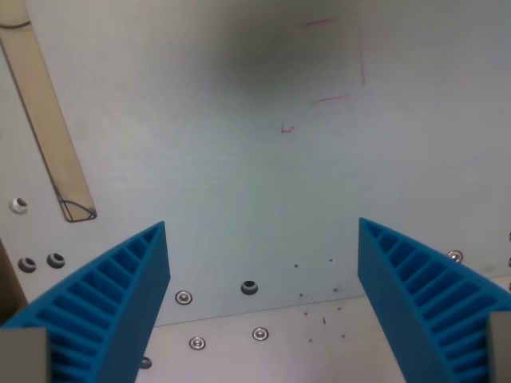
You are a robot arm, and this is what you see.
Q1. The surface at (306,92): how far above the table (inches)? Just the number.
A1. 0.0

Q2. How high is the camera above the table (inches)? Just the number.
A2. 17.0

